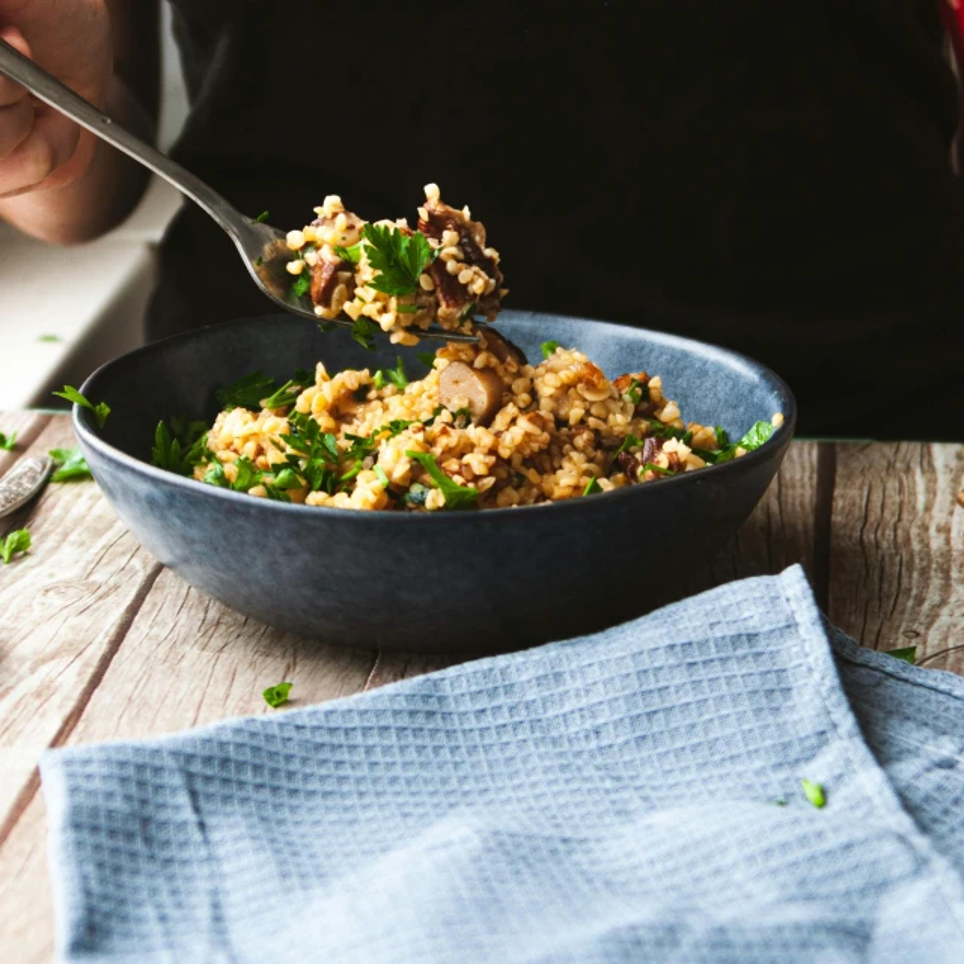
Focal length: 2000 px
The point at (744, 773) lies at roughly 50 centimetres from the camera.
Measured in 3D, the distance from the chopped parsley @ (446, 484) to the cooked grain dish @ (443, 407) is 4 centimetres.
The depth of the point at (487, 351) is 61 centimetres.
